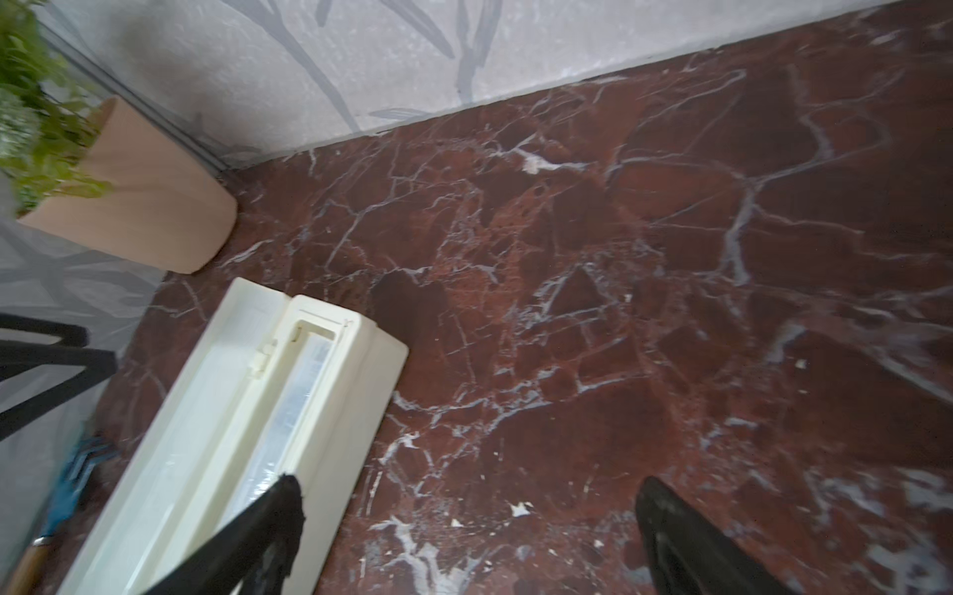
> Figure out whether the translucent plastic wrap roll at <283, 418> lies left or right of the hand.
Compared with the jaws, the translucent plastic wrap roll at <283, 418> is off to the left.
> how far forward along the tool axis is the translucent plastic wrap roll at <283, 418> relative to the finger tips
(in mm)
The fingertips would come level with the translucent plastic wrap roll at <283, 418> after a forward move of 151 millimeters.
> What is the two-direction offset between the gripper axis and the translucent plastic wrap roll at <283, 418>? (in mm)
To line the gripper up with the translucent plastic wrap roll at <283, 418> in its own frame, it should move 162 millimeters left and 125 millimeters down.
